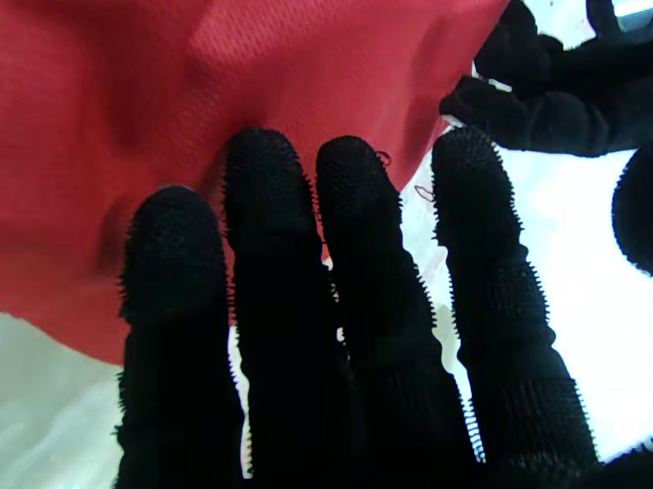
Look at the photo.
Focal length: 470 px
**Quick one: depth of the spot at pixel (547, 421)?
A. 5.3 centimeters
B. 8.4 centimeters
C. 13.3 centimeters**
B.

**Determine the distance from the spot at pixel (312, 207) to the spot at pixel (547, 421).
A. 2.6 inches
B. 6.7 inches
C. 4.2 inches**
A.

